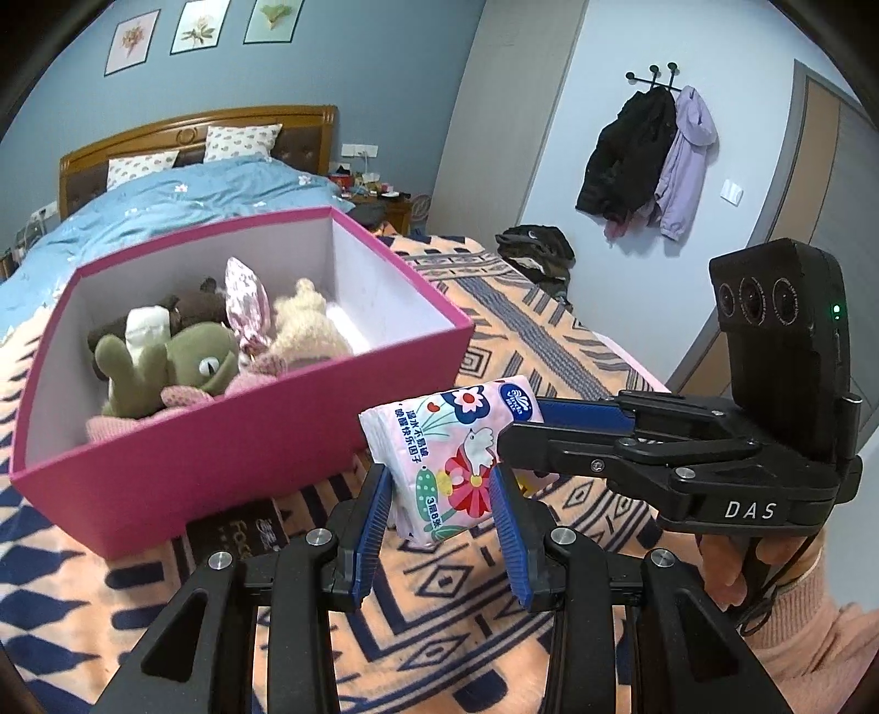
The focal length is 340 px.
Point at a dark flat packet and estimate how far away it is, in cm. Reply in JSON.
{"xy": [237, 536], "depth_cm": 15.6}
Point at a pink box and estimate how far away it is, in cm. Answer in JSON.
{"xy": [220, 440], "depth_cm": 13.3}
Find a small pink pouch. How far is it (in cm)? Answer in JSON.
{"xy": [248, 308], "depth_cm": 25.5}
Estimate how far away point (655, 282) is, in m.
1.213
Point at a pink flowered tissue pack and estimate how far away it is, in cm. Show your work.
Position in the image: (448, 456)
Opposite edges: (444, 392), (479, 521)
Apparent size = √((479 - 444)² + (521 - 392)²) = 134 px
Real size ≈ 5.1 cm
Depth = focal length · real size / apparent size = 340 · 5.1 / 134 = 12.9 cm
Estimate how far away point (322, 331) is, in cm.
26.8
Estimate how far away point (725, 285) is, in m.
0.120
